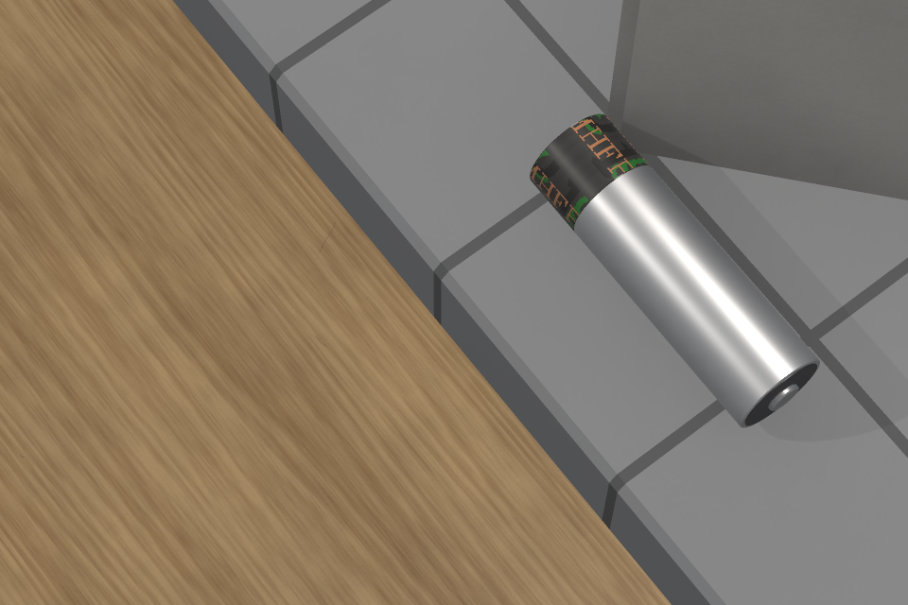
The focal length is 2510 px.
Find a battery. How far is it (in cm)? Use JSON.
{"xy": [673, 270], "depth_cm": 51.0}
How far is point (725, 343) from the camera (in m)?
0.505
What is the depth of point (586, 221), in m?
0.519
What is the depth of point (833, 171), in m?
0.533
